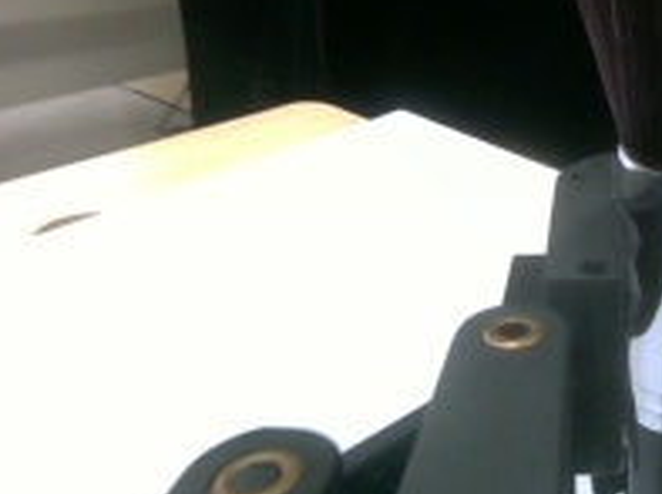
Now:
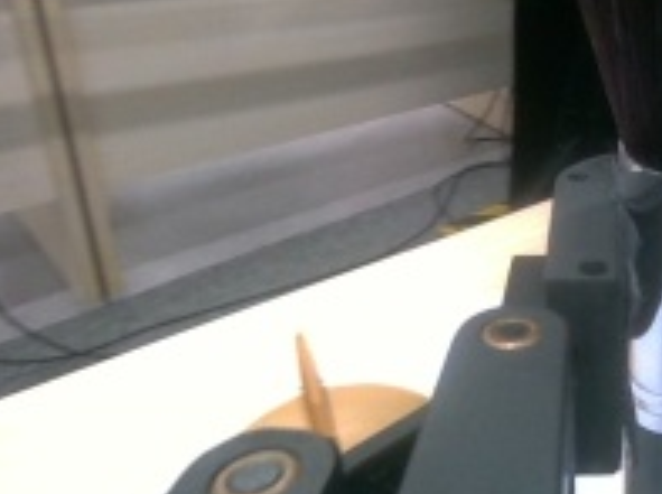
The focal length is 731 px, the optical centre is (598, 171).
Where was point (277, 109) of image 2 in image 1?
out of view
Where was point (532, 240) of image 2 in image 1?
[79, 193]
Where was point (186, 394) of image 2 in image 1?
out of view
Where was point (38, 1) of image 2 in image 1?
out of view
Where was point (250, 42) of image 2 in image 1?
out of view
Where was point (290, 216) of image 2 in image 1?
out of view
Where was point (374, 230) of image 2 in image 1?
hidden
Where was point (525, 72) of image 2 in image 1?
[201, 38]
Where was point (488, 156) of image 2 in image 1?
hidden
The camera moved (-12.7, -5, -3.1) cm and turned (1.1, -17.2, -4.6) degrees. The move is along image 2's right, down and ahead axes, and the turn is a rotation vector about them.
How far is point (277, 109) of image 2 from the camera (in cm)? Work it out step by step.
Same point in image 1: out of view, so can't triangulate
Depth: about 150.3 cm
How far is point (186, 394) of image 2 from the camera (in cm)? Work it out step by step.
Same point in image 1: out of view, so can't triangulate
Depth: about 38.4 cm
